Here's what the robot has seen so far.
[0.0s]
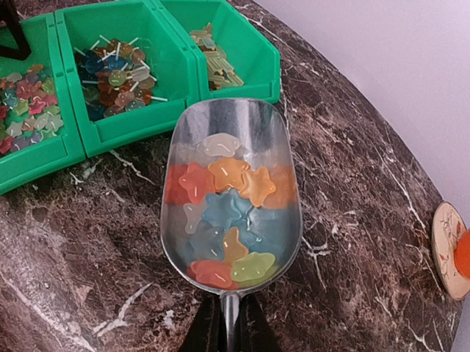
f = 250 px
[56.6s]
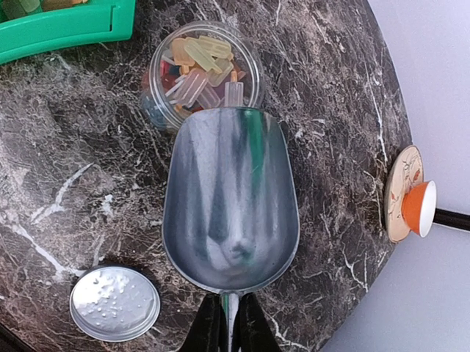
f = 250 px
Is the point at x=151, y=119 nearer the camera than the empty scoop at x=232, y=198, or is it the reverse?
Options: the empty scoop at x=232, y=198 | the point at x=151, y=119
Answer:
the empty scoop at x=232, y=198
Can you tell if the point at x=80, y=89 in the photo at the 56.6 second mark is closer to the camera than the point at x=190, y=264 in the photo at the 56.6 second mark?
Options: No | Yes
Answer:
No
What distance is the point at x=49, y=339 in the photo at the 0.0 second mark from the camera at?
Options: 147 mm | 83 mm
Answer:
147 mm
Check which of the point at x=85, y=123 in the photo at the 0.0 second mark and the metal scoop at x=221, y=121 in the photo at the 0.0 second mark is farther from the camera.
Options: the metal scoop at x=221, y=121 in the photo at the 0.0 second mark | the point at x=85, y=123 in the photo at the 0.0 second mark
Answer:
the point at x=85, y=123 in the photo at the 0.0 second mark
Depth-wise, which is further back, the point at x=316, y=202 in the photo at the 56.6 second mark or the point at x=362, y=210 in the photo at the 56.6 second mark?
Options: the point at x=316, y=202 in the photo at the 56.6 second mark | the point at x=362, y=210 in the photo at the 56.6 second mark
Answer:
the point at x=362, y=210 in the photo at the 56.6 second mark
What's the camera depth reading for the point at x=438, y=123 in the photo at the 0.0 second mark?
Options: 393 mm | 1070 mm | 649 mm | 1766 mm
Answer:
393 mm
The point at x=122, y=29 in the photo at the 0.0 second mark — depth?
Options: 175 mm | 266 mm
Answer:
266 mm
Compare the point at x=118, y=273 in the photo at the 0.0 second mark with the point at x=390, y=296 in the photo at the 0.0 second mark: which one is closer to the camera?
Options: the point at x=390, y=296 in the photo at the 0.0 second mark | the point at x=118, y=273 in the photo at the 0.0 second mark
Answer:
the point at x=118, y=273 in the photo at the 0.0 second mark
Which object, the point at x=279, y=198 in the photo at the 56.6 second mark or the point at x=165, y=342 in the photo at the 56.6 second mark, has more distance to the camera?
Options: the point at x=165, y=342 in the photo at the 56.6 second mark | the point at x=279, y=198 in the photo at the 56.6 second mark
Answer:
the point at x=165, y=342 in the photo at the 56.6 second mark
